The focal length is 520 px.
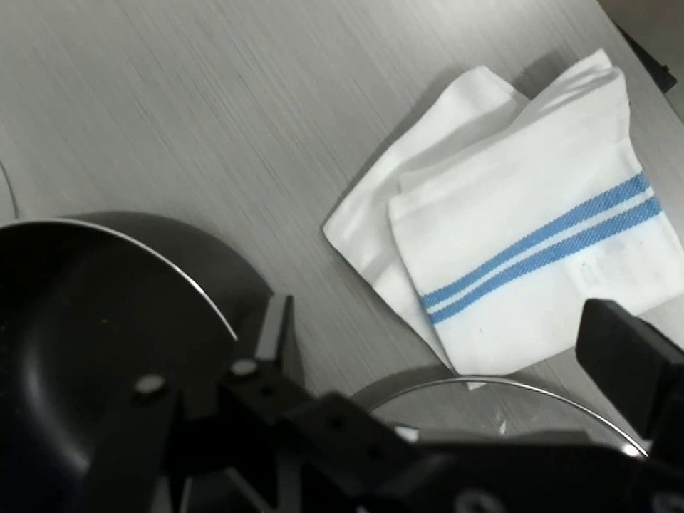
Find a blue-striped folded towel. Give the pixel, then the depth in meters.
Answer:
(543, 236), 0.318 meters

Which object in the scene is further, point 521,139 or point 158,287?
point 158,287

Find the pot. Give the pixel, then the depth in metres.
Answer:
[57, 320], 0.403 metres

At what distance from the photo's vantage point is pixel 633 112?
31.5 centimetres

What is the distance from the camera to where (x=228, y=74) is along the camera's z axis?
35.8 centimetres

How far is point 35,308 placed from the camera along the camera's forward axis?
394 mm

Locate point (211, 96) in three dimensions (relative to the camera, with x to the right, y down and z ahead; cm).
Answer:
(-9.1, -11.1, 36.2)

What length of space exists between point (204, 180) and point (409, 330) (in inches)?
6.99

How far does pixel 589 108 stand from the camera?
290mm

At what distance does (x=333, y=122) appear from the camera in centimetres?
34.7

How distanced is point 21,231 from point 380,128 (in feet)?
0.743

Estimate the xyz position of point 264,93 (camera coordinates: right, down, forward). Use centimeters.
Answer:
(-5.2, -11.0, 35.4)

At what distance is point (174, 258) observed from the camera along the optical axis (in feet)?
0.921

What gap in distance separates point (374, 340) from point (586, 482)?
0.897 ft

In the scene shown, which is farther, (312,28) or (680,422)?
(312,28)

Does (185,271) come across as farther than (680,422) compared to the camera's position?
Yes

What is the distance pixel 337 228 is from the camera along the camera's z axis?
1.138 ft

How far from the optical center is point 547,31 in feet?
1.041

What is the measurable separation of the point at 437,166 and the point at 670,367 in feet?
0.696
